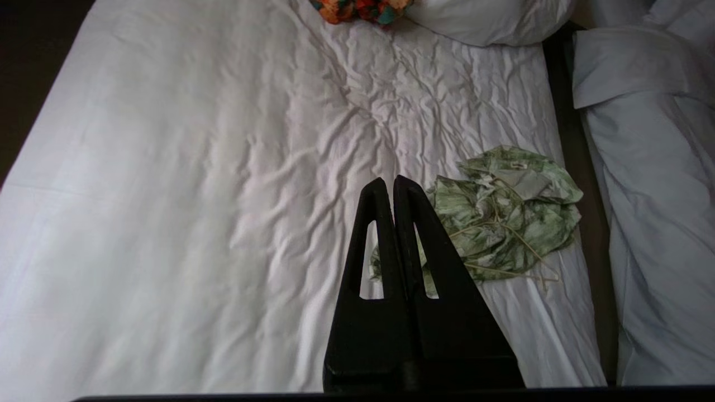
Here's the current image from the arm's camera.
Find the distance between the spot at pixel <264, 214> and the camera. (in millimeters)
608 mm
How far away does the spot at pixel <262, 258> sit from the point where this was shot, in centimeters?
58.1 cm
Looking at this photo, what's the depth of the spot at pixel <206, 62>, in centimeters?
65.6 cm
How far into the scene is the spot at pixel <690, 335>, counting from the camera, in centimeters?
112.7 cm
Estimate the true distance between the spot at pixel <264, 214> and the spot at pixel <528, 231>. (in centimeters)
59.7 cm
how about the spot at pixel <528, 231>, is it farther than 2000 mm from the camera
no
